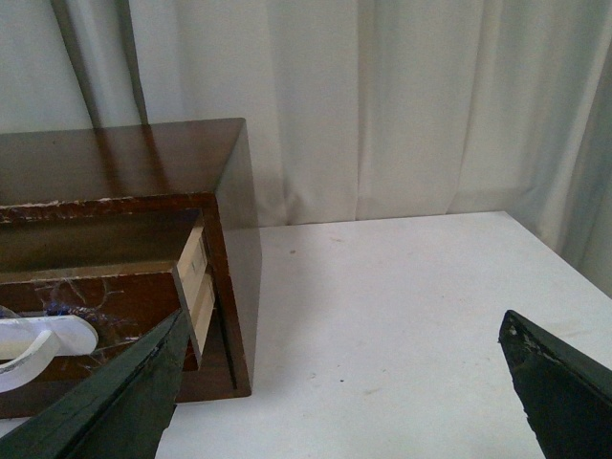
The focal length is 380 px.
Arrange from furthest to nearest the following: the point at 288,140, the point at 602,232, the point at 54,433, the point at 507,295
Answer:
1. the point at 602,232
2. the point at 288,140
3. the point at 507,295
4. the point at 54,433

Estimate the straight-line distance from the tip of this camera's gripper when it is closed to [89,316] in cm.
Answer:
17.9

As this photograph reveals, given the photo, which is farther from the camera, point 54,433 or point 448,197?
point 448,197

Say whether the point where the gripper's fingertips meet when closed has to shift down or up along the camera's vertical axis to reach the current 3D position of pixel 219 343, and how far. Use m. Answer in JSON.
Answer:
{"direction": "down", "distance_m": 0.072}

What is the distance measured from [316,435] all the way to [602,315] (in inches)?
14.86

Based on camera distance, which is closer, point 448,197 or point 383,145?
point 383,145

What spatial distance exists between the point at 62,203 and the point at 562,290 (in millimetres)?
569

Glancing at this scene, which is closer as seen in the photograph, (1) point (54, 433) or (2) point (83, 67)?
(1) point (54, 433)

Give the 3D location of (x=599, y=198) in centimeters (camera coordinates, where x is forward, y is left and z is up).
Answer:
(64.2, -49.9, 6.1)

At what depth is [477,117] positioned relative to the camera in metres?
0.583

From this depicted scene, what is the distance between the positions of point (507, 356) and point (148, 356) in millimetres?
87

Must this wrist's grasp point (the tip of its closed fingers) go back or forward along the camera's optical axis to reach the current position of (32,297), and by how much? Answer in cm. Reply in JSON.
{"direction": "forward", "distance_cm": 11.0}

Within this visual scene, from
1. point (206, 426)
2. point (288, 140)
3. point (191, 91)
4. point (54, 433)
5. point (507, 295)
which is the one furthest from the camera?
point (288, 140)

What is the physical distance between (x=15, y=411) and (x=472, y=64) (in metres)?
0.675

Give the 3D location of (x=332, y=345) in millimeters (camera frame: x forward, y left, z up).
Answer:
(429, -29, -126)

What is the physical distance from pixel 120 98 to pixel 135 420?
1.844 ft

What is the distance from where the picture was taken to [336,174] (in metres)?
0.627

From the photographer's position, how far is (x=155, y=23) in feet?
1.592

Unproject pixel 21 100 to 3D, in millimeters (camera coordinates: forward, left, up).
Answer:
(539, 407, 190)

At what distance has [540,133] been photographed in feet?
1.987

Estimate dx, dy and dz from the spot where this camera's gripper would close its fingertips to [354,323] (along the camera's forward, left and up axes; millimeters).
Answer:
(360, -50, -86)

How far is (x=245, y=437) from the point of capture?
33.4 cm

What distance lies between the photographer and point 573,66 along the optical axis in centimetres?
55.1

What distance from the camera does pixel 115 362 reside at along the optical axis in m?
0.078

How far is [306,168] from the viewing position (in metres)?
0.621

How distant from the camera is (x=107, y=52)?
0.500 m

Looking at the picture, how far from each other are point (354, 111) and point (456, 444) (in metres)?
0.438
